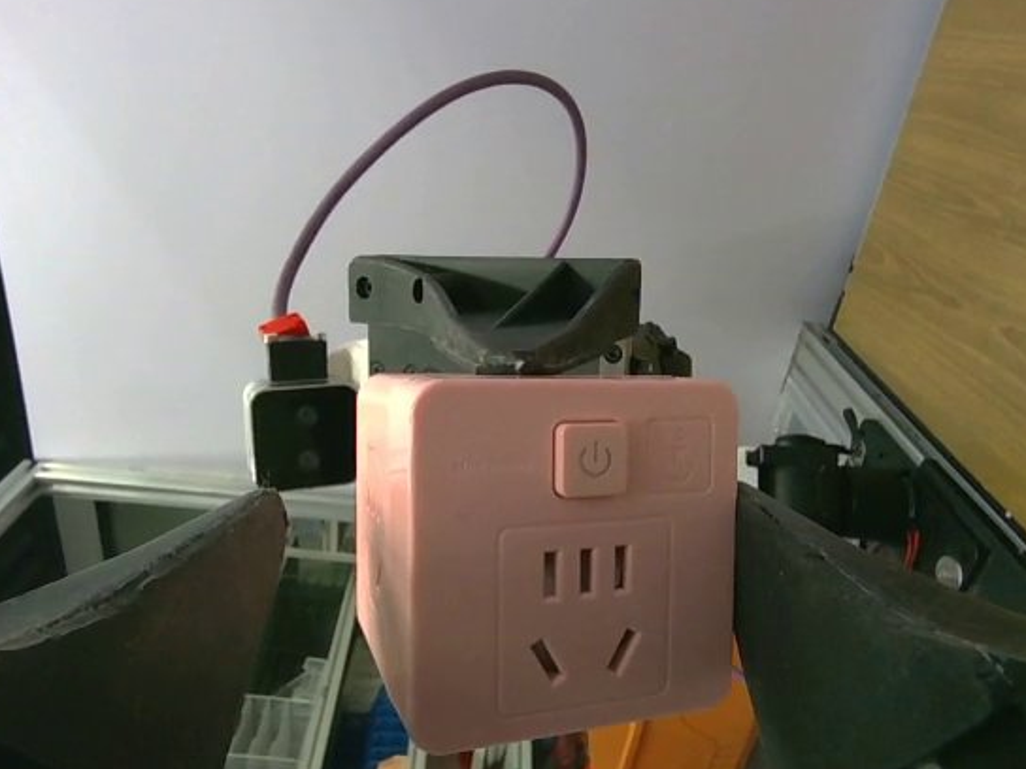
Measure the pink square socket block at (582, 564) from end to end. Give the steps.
Real size ≈ 7.1 cm
Edges: (357, 564), (732, 564)
Apparent size = 732 − 357 = 375 px
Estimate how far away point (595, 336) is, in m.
0.20
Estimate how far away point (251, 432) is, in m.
0.29
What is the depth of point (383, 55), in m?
0.72
